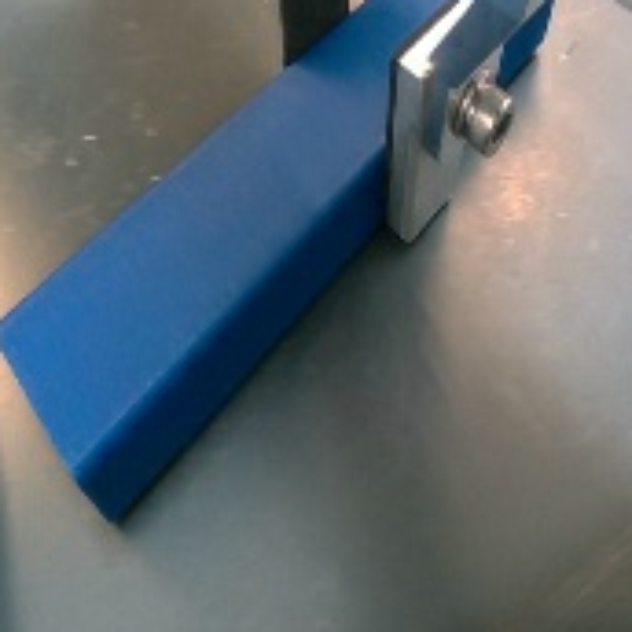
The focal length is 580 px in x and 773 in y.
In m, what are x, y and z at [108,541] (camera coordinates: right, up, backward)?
(-0.040, -0.033, -0.115)

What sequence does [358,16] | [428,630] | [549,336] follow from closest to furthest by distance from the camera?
[428,630] < [549,336] < [358,16]

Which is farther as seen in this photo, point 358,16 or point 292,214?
point 358,16

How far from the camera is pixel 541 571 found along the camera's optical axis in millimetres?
109

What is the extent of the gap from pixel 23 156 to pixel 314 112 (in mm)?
82

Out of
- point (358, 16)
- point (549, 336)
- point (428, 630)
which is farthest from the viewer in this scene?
point (358, 16)

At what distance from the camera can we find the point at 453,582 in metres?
0.109

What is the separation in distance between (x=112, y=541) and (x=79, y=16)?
0.427ft

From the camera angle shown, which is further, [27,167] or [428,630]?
[27,167]

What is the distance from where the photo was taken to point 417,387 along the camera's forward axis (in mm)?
125

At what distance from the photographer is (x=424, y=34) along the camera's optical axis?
11.6 cm

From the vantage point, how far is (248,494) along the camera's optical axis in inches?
4.63

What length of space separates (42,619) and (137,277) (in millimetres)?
52

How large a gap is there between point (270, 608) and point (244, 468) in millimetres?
21

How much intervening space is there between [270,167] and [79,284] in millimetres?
47

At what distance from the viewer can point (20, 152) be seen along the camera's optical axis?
159 mm

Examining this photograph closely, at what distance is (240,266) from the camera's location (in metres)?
0.126

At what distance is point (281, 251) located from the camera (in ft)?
0.418

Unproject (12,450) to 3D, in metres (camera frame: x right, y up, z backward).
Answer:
(-0.064, -0.021, -0.124)

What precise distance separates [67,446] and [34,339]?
0.021m

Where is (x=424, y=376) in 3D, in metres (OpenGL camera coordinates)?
(0.024, -0.010, -0.126)

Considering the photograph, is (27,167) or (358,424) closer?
(358,424)

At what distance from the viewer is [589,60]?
0.164 m
